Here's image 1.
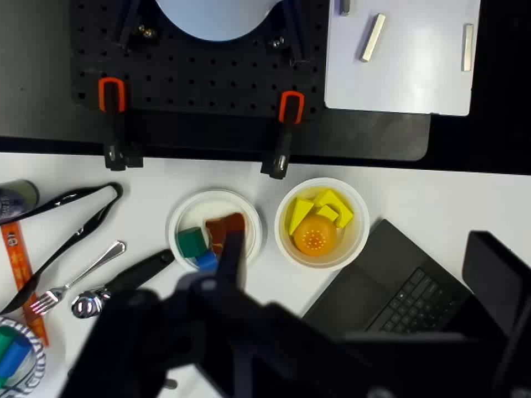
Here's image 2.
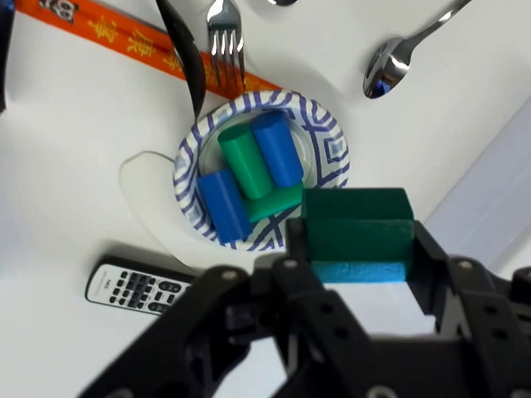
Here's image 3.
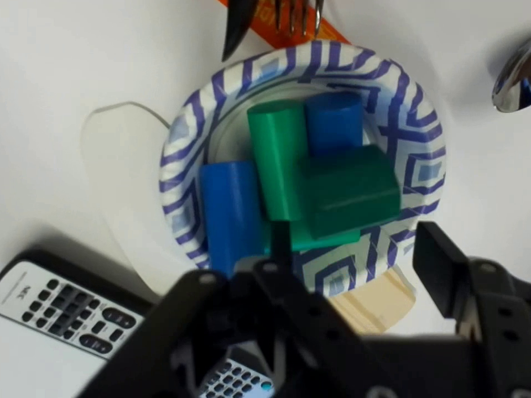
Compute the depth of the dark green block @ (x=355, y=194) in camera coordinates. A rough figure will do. Roughly 19 centimeters from the viewpoint.
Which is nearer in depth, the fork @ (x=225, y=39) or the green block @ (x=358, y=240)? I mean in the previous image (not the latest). Should be the green block.
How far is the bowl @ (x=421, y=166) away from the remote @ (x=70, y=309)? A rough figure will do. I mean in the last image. It's about 22 centimeters.
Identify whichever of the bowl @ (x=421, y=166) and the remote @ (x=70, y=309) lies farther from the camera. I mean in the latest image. The remote is further.
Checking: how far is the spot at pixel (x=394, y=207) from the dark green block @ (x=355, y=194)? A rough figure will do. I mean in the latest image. About 2 centimeters apart.
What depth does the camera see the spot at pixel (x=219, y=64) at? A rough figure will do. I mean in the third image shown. Approximately 21 centimeters.
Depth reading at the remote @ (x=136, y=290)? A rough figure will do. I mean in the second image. 38 centimeters, roughly.
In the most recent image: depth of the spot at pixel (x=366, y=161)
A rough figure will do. Somewhere near 19 centimeters.
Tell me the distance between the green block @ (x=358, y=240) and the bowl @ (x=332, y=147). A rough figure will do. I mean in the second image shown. I get 19 centimeters.
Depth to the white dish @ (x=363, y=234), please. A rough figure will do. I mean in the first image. 64 centimeters from the camera.
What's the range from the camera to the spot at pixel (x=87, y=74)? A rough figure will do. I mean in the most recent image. I'd estimate 20 centimeters.
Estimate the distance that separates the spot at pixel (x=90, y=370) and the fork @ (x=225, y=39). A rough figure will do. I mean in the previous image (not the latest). ~37 centimeters
